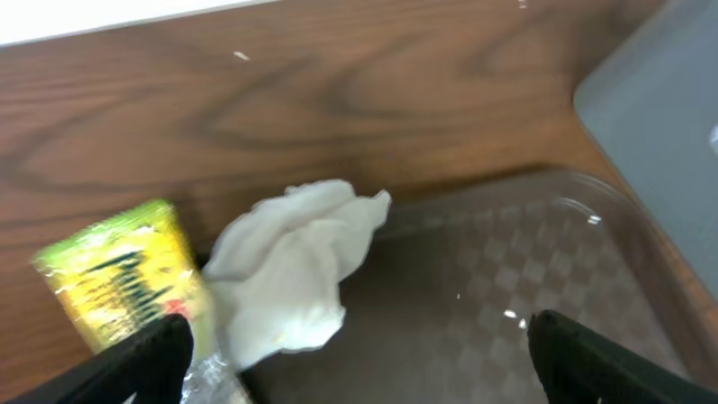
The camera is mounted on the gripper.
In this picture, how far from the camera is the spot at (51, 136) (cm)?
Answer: 22.5 cm
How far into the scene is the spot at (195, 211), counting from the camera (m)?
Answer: 0.213 m
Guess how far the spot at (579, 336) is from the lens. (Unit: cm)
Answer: 7.8 cm
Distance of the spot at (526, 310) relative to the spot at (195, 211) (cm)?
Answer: 19.7 cm
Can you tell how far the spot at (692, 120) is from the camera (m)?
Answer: 0.191 m
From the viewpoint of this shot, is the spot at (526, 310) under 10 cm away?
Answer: no
